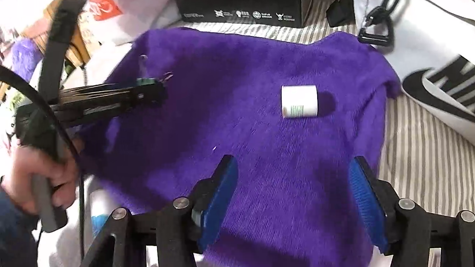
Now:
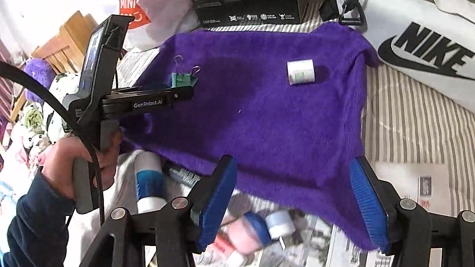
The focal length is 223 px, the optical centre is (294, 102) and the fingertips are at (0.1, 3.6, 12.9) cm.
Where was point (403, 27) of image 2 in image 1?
[446, 59]
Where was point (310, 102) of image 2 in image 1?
[308, 144]
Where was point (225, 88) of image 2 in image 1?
[200, 109]
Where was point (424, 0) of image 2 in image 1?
out of view
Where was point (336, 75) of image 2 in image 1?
[346, 109]
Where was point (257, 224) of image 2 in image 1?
out of view
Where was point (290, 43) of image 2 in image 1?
[288, 58]
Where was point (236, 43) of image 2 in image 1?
[218, 49]
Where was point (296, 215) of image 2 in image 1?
out of view
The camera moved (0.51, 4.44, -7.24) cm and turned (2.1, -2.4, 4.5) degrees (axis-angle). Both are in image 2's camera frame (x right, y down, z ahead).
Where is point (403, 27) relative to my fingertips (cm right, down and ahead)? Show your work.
Match in image 1: (446, 59)
Lens distortion: too large to triangulate
Depth: about 21.8 cm
Right of the camera: about 12.3 cm
Down from the camera: about -8.4 cm
From the fingertips = (right, down, depth) - fingertips = (12.3, -8.4, 21.8) - (0.1, 3.6, 12.9) = (12.2, -12.0, 8.9) cm
Would the fingertips close on that exact spot? no
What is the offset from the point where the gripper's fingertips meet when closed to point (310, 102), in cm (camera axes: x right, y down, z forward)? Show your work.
Match in image 1: (308, 144)
Lens distortion: small
Corrected for the turn = (308, 144) rotated by (-2.1, 2.4, -4.5) degrees = (321, 151)
Shift in y = 151 - 102 = 49 px
Pixels from centre = 151 - 102 = 49 px
Depth = (focal length * move down - pixels from centre * move ahead) / shift = (223 * 4.44 - 49 * (-7.24)) / 49 = (990.12 - (-354.76)) / 49 = 1344.88 / 49 = 27.4 cm
Right of the camera = (x - centre x) * depth / focal length = (310 - 294) * 27.4 / 223 = 2.0 cm
Down from the camera = (y - centre y) * depth / focal length = (102 - 102) * 27.4 / 223 = 0.0 cm
From the fingertips = (right, down, depth) - fingertips = (2.0, 0.0, 27.4) - (0.1, 3.6, 12.9) = (1.9, -3.6, 14.5) cm
Would the fingertips close on that exact spot? no
